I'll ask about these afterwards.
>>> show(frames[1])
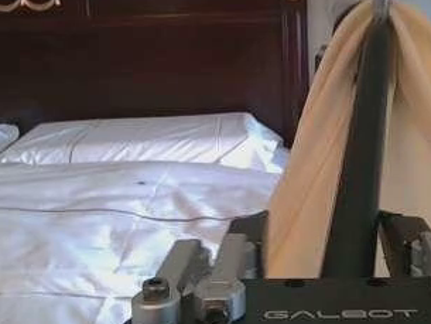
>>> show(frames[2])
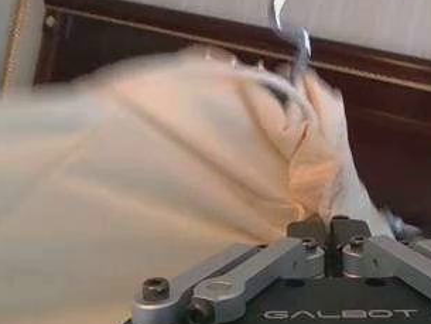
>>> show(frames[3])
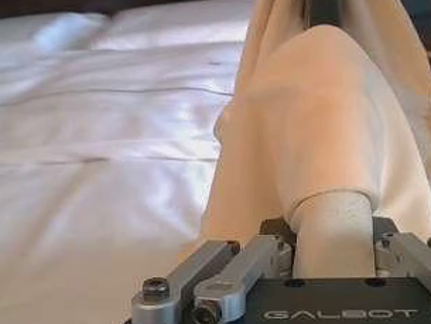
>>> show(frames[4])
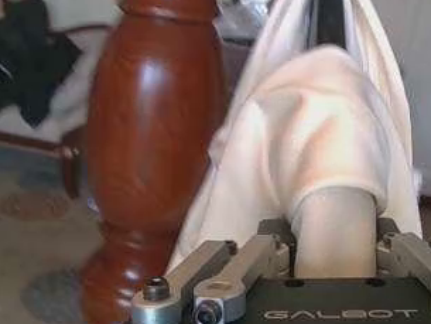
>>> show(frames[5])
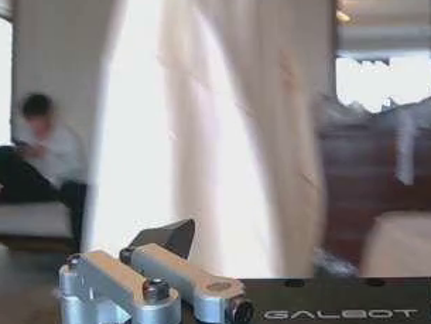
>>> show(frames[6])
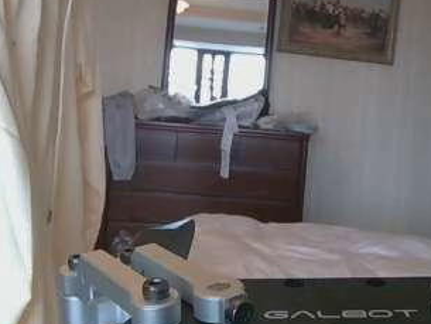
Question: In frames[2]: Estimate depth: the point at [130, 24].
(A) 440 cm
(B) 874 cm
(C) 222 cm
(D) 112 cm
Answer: (C) 222 cm

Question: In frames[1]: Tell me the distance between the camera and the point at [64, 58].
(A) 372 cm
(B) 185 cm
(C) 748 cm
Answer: (B) 185 cm

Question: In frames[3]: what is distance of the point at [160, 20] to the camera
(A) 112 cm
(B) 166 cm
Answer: (B) 166 cm

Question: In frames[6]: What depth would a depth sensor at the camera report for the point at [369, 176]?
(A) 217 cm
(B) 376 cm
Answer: (B) 376 cm

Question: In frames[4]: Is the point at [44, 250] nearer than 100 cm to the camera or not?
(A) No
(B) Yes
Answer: (A) No

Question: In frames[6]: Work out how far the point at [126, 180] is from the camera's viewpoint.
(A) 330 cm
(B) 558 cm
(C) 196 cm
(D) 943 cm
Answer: (A) 330 cm

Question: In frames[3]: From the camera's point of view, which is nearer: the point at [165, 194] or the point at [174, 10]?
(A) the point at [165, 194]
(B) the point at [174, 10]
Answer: (A) the point at [165, 194]

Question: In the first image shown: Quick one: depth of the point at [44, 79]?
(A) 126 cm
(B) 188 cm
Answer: (B) 188 cm

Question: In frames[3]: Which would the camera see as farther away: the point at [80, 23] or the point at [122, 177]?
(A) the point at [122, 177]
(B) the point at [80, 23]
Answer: (B) the point at [80, 23]

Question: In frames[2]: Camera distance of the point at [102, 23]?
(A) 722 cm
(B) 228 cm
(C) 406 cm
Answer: (B) 228 cm

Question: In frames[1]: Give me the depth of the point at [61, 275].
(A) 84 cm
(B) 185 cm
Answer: (A) 84 cm

